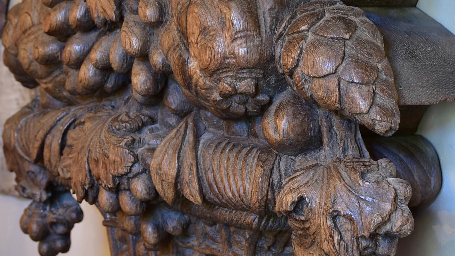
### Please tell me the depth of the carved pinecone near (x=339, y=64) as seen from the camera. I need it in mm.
1278 millimetres

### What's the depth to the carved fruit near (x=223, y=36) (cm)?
133.2 centimetres

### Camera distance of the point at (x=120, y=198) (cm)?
146.7 centimetres

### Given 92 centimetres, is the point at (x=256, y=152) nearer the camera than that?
No

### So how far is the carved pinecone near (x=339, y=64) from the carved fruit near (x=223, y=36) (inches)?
4.3 inches

